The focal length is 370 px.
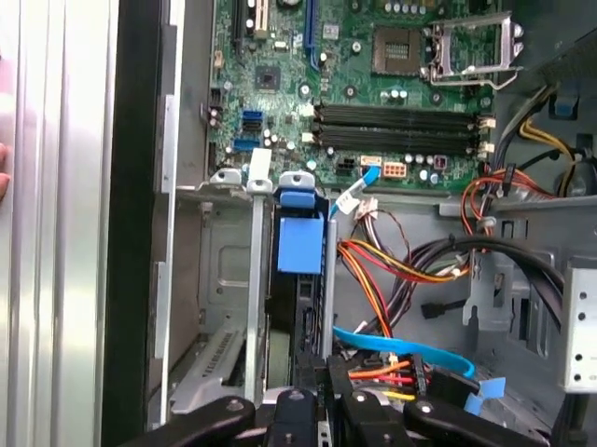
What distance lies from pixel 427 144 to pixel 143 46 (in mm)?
235

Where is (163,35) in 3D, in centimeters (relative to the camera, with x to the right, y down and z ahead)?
(-6.0, -8.6, 16.4)

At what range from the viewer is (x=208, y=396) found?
0.20m

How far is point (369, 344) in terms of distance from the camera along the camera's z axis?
22.6cm

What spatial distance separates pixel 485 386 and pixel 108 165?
33.3 cm

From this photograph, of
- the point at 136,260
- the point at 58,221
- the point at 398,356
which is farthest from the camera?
the point at 58,221

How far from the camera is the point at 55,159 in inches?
13.05

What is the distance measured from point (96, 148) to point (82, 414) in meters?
0.25

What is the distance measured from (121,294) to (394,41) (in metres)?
0.29

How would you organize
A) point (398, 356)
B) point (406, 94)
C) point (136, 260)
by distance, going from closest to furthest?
point (136, 260) < point (398, 356) < point (406, 94)

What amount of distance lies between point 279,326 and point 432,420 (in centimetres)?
9.8

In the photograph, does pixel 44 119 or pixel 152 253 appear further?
pixel 44 119

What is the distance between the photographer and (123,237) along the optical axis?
161 millimetres

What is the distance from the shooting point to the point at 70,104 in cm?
33.1

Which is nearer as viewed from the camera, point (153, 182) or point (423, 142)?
point (153, 182)

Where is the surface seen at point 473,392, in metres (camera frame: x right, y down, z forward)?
(0.062, 0.058, 0.129)

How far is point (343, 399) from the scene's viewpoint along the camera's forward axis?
0.363 feet

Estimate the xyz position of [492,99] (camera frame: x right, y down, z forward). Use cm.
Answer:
(17.0, -11.4, 32.2)

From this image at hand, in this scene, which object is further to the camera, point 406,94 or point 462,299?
point 462,299

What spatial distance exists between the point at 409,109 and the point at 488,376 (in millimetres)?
230

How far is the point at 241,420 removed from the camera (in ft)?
0.34

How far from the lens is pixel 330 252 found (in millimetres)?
191

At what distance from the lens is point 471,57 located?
0.32m
